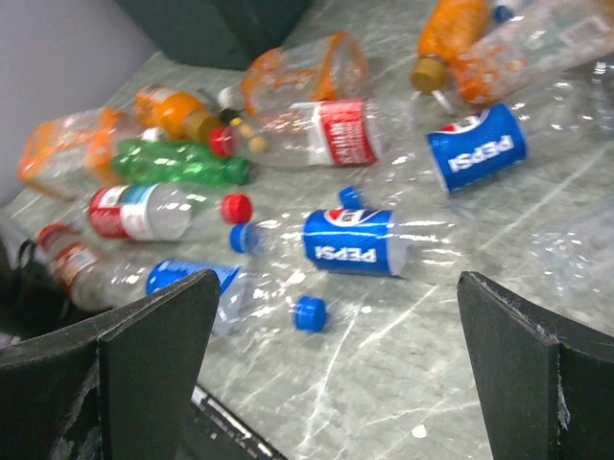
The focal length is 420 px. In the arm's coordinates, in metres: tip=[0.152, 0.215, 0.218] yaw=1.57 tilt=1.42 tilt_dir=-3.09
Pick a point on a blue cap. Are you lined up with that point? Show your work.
Blue cap: pixel (311, 307)
Where the gripper would land if it went straight down: (434, 387)
Offset right in the image: about -0.093 m
Offset up in the image: about 0.064 m
Image right, in the arm's axes = (cos(yaw), sin(yaw)) = (cos(1.57), sin(1.57)) = (0.001, 1.000)
Image up, in the arm's axes = (-sin(yaw), cos(yaw)) = (-1.000, 0.001)
Move = offset right * image right + offset up * image up = -0.093 * (0.001, 1.000) + 0.064 * (-1.000, 0.001) = (-0.064, -0.093) m
Target = tip + move = (0.152, 0.215) + (-0.064, -0.093) = (0.088, 0.122) m
Distance to move = sqrt((-0.064)^2 + (-0.093)^2) = 0.113 m
Lined up (within 0.02 m)? 0.113 >= 0.02, so no
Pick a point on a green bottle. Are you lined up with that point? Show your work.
Green bottle: pixel (150, 162)
Where the gripper would land if it went straight down: (434, 387)
Offset right in the image: about -0.293 m
Offset up in the image: about 0.250 m
Image right, in the arm's axes = (cos(yaw), sin(yaw)) = (cos(1.57), sin(1.57)) = (0.001, 1.000)
Image up, in the arm's axes = (-sin(yaw), cos(yaw)) = (-1.000, 0.001)
Move = offset right * image right + offset up * image up = -0.293 * (0.001, 1.000) + 0.250 * (-1.000, 0.001) = (-0.250, -0.293) m
Target = tip + move = (0.152, 0.215) + (-0.250, -0.293) = (-0.098, -0.078) m
Distance to move = sqrt((-0.250)^2 + (-0.293)^2) = 0.385 m
Lined up (within 0.02 m)? 0.385 >= 0.02, so no
